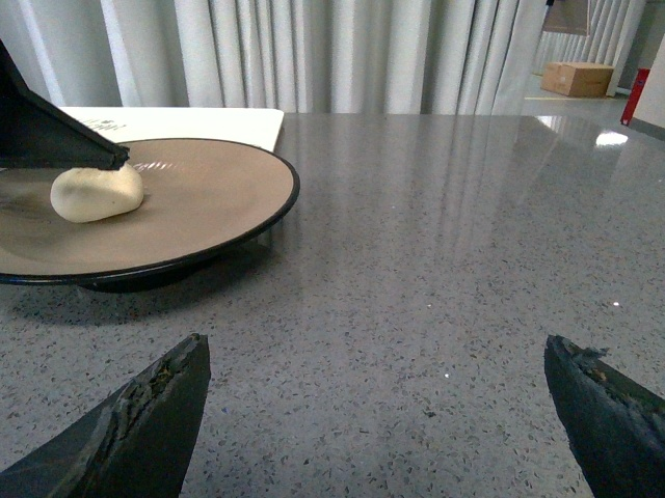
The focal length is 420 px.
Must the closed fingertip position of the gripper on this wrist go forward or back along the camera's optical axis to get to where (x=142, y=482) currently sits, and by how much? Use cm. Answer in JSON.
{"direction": "back", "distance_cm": 2.8}

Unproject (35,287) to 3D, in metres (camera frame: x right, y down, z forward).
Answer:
(-0.189, 0.022, 0.260)

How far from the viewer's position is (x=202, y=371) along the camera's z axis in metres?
0.095

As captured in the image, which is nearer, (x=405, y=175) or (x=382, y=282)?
(x=382, y=282)

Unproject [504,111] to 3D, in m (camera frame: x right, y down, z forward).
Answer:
(0.303, -0.252, 0.727)

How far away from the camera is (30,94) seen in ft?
0.691

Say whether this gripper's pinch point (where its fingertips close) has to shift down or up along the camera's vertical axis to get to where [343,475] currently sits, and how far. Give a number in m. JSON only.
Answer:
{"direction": "down", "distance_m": 0.063}

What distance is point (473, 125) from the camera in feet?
2.130

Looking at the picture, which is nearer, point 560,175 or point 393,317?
point 393,317

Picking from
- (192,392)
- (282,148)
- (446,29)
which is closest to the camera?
(192,392)

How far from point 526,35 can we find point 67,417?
2.501ft

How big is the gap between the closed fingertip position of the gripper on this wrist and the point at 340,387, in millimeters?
104

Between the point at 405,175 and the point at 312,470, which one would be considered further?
the point at 405,175

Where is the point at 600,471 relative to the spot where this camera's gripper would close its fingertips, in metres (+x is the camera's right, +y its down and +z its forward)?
(0.045, 0.021, -0.019)

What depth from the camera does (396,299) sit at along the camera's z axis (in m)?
0.257

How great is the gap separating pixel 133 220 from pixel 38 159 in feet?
0.249

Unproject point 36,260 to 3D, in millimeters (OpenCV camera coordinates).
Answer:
(-169, 4, 233)

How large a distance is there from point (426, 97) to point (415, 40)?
0.107 m

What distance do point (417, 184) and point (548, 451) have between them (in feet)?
1.005

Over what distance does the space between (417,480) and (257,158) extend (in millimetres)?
266

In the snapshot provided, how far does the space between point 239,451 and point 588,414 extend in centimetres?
13.1

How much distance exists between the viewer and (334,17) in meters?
0.647

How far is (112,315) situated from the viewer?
0.782 feet

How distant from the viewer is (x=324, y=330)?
0.231 m

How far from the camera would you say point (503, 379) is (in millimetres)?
201

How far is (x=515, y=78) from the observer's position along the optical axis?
69.5cm

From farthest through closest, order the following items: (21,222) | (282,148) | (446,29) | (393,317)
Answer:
(446,29), (282,148), (21,222), (393,317)
